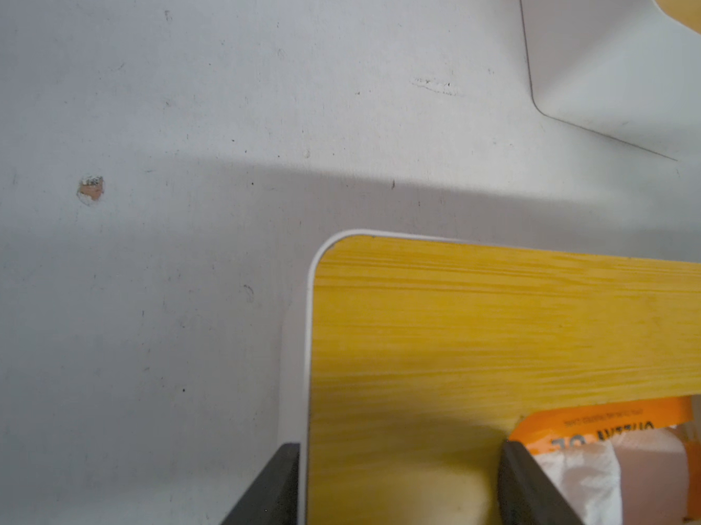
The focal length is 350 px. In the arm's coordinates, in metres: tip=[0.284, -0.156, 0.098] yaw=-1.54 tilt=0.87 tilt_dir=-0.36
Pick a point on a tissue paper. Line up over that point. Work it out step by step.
Tissue paper: at (614, 464)
Where the gripper would land: (386, 452)
Gap right in the image ≈ 0.078 m
Gap up in the image ≈ -0.007 m
Image right, in the arm's axes = (cos(yaw), sin(yaw)) = (cos(-1.54), sin(-1.54)) = (0.031, -1.000)
Image up, in the arm's axes = (-sin(yaw), cos(yaw)) = (1.000, 0.031)
Move = gap right * image right + gap up * image up = 0.078 * (0.031, -1.000) + (-0.007) * (1.000, 0.031) = (-0.005, -0.078) m
Target = tip + move = (0.284, -0.156) + (-0.005, -0.078) = (0.279, -0.234) m
Length of the move = sqrt((-0.005)^2 + (-0.078)^2) = 0.078 m
Lined up already (within 0.02 m)? 0.078 >= 0.02, so no
